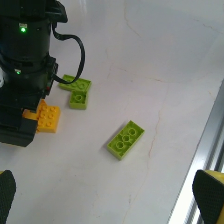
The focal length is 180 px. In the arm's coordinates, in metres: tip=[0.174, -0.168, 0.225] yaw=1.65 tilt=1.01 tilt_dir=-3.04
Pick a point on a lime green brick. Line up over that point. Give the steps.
Lime green brick: pixel (126, 139)
Where the gripper would land: (109, 210)
Gap right in the image ≈ 0.033 m
Gap up in the image ≈ 0.108 m
Image right, in the arm's axes = (cos(yaw), sin(yaw)) = (cos(1.65), sin(1.65)) = (-0.079, 0.997)
Image up, in the arm's axes = (-sin(yaw), cos(yaw)) = (-0.997, -0.079)
Move = gap right × image right + gap up × image up = 0.033 × (-0.079, 0.997) + 0.108 × (-0.997, -0.079) = (-0.110, 0.024) m
Goal = tip + move = (0.174, -0.168) + (-0.110, 0.024) = (0.064, -0.144) m
Length of the move = √((-0.110)² + 0.024²) = 0.113 m
Lined up before the move (within 0.02 m)? 0.113 ≥ 0.02, so no
